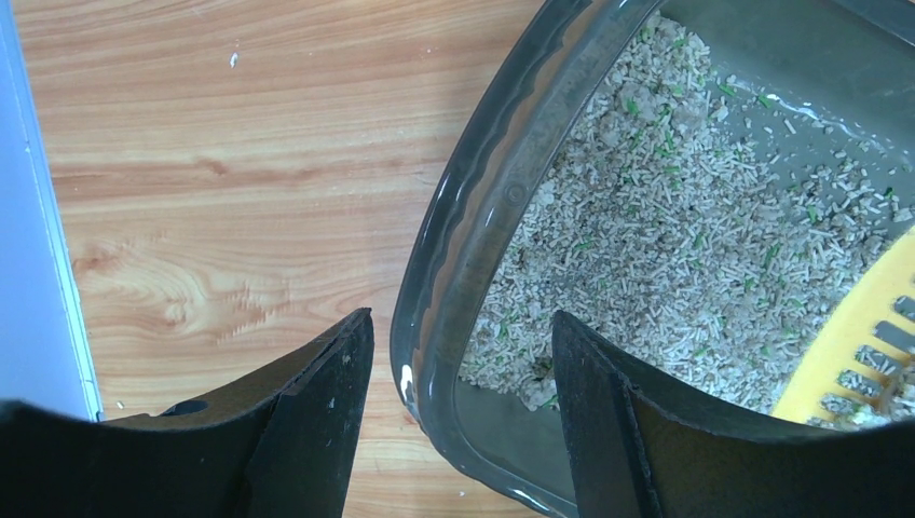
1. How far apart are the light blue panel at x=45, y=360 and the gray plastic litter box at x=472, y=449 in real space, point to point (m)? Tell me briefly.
~0.314 m
